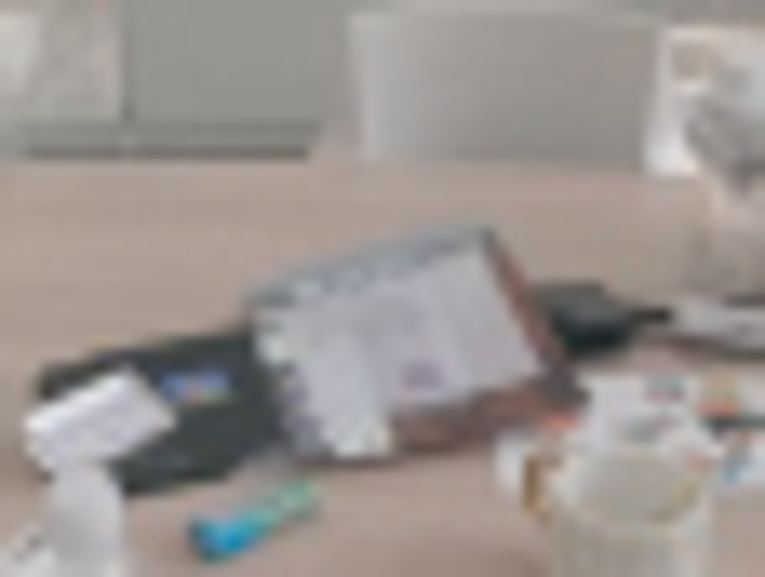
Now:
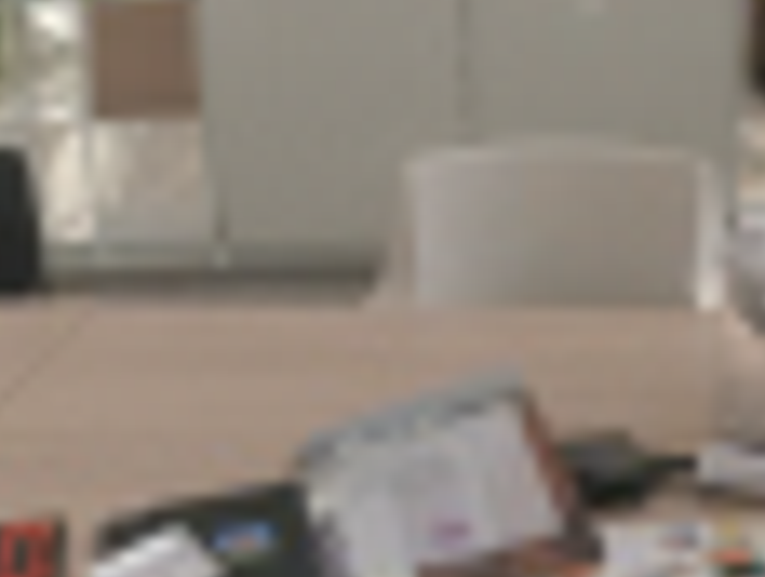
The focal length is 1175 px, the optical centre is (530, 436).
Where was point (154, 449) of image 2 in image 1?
[92, 298]
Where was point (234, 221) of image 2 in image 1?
[143, 103]
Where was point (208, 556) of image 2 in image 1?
[156, 402]
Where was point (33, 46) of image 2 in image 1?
out of view
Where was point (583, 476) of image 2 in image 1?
[560, 322]
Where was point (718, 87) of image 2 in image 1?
out of view
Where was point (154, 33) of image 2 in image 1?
out of view
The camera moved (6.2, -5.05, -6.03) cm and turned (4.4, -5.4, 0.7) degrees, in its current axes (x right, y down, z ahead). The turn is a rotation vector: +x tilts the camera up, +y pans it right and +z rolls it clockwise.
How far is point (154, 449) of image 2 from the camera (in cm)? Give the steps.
Same point in image 1: (92, 298)
Lens distortion: too large to triangulate
Depth by eye ≈ 104.6 cm
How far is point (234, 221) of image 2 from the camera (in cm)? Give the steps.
Same point in image 1: (143, 103)
Lens distortion: too large to triangulate
Depth by eye ≈ 329.8 cm
